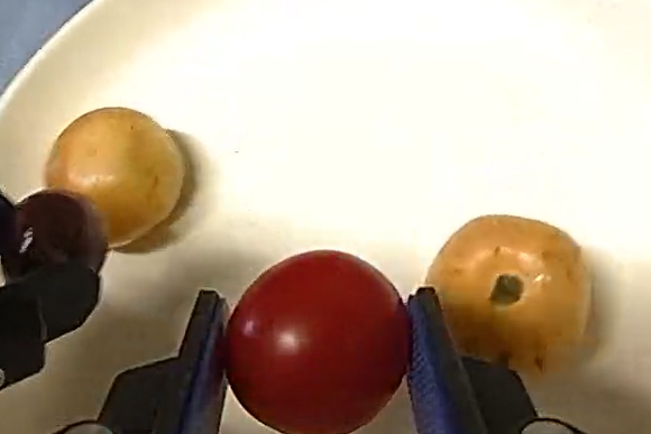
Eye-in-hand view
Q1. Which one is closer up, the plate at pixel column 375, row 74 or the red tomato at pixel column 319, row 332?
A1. the red tomato

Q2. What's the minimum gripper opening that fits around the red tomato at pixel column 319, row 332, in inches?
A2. 1.1 in

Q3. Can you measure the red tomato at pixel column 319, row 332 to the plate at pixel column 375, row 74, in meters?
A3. 0.138 m

